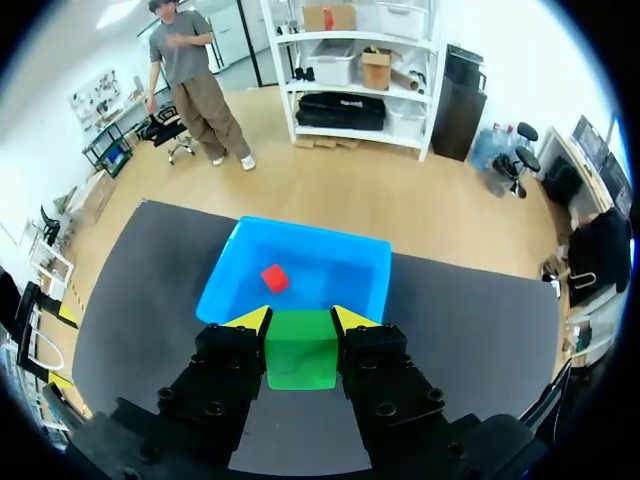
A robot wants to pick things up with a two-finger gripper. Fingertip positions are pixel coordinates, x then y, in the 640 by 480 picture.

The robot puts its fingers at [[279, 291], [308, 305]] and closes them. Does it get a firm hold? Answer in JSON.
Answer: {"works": false, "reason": "finger_hits_object"}

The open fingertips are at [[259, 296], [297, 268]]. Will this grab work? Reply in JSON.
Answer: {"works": true}

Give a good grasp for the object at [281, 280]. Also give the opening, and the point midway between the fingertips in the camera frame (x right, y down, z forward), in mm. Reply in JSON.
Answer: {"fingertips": [[264, 290], [291, 272]], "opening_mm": 51, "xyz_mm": [-47, 75, 318]}

